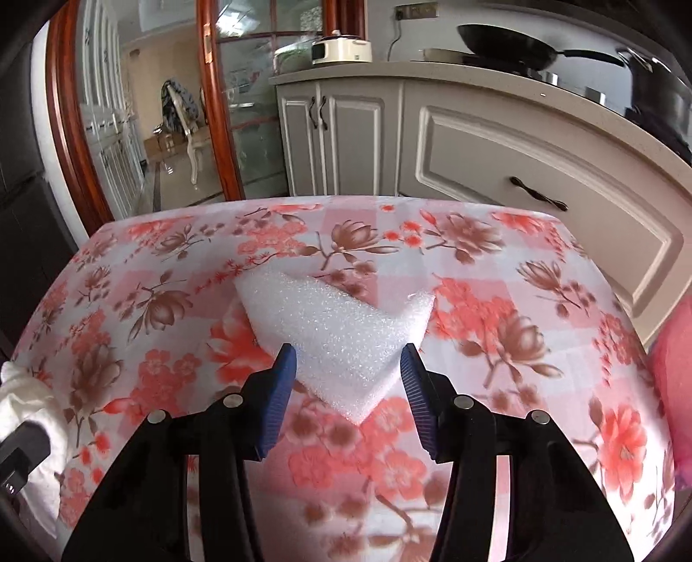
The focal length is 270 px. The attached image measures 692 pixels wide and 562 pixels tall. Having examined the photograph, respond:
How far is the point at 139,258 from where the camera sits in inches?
9.97

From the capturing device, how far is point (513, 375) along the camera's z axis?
14.4 centimetres

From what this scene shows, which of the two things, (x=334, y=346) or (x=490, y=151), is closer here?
(x=334, y=346)

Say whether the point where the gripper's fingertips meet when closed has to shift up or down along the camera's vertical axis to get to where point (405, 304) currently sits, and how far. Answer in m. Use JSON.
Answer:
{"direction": "up", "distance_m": 0.023}

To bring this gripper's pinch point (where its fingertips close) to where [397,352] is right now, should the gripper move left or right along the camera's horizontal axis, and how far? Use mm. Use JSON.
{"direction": "right", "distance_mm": 24}

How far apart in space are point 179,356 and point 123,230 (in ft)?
1.07

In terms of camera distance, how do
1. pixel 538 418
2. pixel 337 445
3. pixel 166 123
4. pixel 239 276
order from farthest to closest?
1. pixel 166 123
2. pixel 239 276
3. pixel 337 445
4. pixel 538 418

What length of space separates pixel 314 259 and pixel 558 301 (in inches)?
9.04

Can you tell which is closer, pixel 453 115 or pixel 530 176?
pixel 530 176

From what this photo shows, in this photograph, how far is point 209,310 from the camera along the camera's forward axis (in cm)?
19.3

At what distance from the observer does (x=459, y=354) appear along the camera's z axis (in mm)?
160

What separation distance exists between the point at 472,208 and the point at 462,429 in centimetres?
30.1

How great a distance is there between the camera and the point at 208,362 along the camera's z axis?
0.16 meters

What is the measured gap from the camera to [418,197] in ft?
2.16

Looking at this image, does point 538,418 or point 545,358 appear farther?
point 545,358

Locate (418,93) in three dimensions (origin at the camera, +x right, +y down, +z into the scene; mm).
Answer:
(163, -442, 479)

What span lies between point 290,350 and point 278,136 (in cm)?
150.9

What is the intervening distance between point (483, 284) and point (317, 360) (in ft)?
0.51

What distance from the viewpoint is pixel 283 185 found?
151.5cm

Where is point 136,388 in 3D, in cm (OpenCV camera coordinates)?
(-15.5, 7.5, 13.9)

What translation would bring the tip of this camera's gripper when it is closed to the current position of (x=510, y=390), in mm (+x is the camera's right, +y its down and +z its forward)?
(103, 30, 8)

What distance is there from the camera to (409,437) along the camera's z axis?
0.408 feet

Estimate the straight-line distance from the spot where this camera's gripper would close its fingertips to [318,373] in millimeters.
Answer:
20

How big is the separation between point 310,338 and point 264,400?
0.06 meters

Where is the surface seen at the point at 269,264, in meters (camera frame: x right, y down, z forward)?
(-0.070, -0.019, 0.231)

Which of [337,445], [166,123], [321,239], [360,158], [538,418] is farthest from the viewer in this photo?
[166,123]

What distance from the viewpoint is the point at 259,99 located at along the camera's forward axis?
109.0cm
